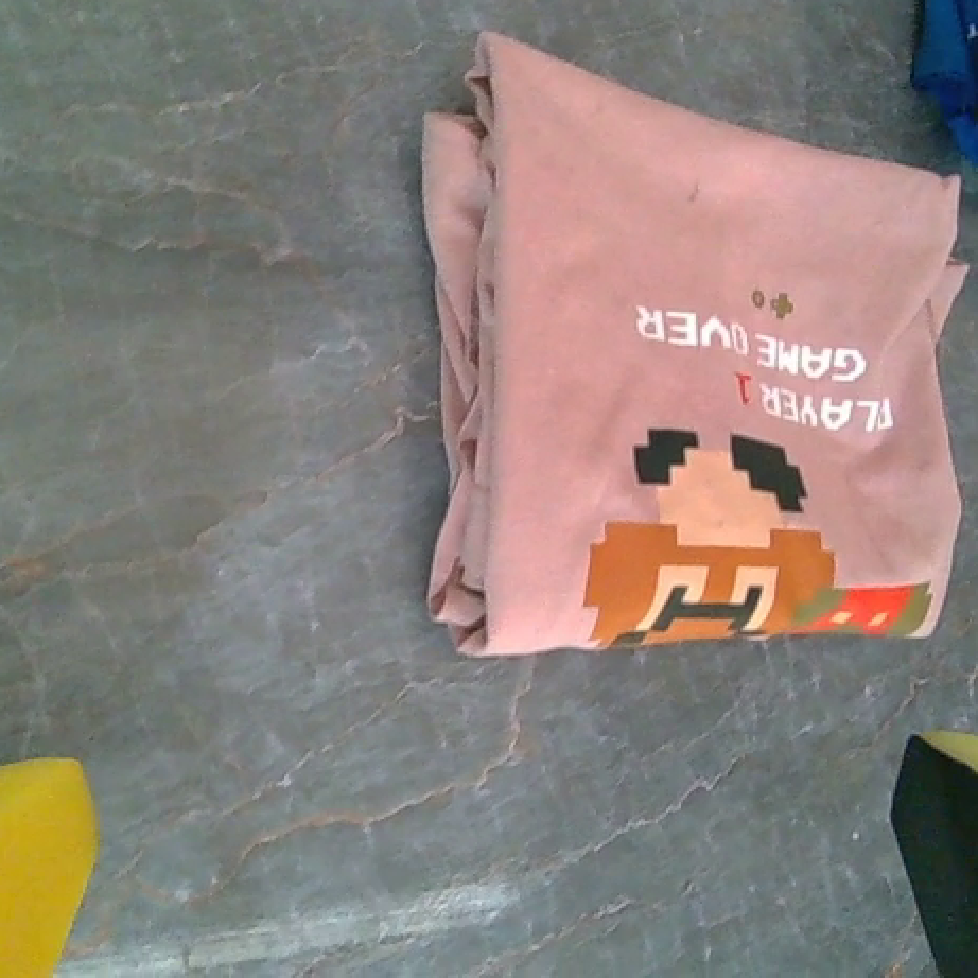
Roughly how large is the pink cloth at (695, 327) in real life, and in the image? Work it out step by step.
Actual size ≈ 20.3 cm
Opposite edges: (693, 113), (699, 637)
Size in pixels = √((699 − 693)² + (637 − 113)²) = 524 px
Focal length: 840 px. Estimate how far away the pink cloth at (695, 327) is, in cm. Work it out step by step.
Depth = focal length × actual size ÷ size in pixels = 840 × 20.3 ÷ 524 = 32.5 cm
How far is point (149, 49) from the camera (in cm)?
25.9
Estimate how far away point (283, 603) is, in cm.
25.8
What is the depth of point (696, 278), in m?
0.32
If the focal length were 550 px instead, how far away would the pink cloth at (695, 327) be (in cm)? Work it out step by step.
Depth = focal length × actual size ÷ size in pixels = 550 × 20.3 ÷ 524 = 21.3 cm
